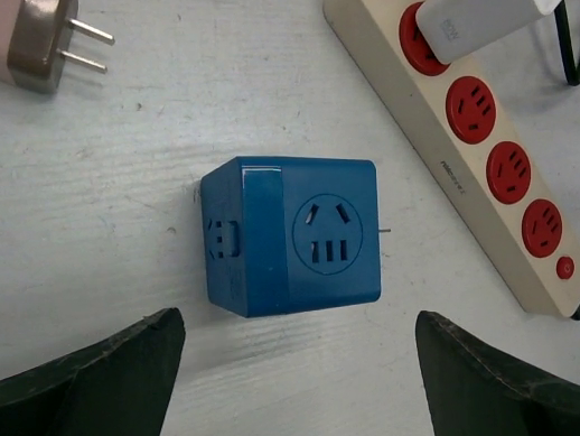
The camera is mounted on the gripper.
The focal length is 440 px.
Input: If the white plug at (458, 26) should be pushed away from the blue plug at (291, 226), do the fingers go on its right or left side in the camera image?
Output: Left.
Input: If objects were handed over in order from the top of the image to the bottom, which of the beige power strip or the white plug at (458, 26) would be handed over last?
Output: The beige power strip.
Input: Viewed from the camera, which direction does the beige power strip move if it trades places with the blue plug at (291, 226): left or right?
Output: Left.
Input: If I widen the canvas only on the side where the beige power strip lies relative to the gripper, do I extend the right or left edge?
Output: Right.
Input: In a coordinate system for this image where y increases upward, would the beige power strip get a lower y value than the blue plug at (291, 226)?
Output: No.
